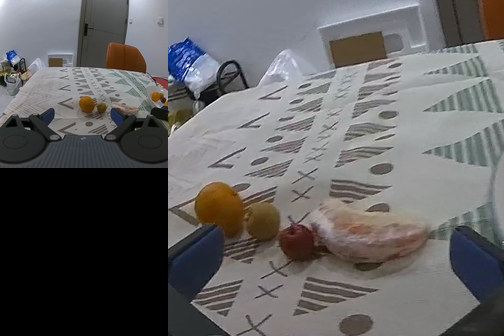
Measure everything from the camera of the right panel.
A gripper closing on the small brownish fruit near (263, 219) needs an opening of about 26 millimeters.
The range from the camera to the small red fruit near (297, 241) is 250 millimeters.
